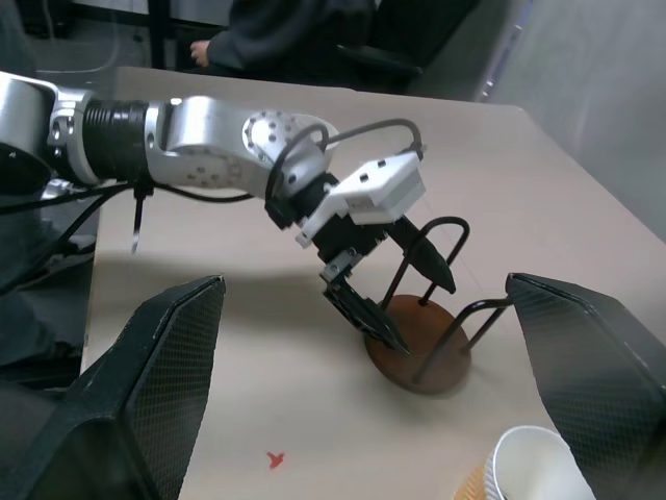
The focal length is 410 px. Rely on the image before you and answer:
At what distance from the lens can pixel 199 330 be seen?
0.08m

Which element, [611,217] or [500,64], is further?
[500,64]

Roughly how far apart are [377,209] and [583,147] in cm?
88.5

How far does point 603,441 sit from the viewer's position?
0.07 meters

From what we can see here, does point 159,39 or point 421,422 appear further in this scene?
point 159,39

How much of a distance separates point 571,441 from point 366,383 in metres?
0.29

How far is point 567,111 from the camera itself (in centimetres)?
95.2

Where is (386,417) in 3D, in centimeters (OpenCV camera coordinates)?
(4.9, 14.0, 34.2)

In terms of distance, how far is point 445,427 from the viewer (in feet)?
1.14

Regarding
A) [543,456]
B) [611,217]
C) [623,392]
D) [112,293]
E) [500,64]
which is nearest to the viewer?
[623,392]

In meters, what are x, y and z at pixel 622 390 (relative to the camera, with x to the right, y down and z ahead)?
(0.048, 0.023, 0.066)

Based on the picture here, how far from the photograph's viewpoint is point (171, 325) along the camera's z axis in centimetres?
7.2

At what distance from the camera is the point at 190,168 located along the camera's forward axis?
11.58 inches

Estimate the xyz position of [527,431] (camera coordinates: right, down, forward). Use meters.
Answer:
(0.131, 0.120, 0.268)

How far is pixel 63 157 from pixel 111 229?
13.8cm

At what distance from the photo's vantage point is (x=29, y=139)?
0.27 meters

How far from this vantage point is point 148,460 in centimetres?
6.3

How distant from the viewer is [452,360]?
1.268 ft

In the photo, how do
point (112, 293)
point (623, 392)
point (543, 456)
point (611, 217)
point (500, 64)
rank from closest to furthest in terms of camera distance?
point (623, 392), point (543, 456), point (112, 293), point (611, 217), point (500, 64)

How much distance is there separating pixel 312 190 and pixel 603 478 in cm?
25.2

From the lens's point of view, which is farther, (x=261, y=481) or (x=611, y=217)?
(x=611, y=217)

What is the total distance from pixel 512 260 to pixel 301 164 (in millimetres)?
348

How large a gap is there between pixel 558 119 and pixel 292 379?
94.9 centimetres
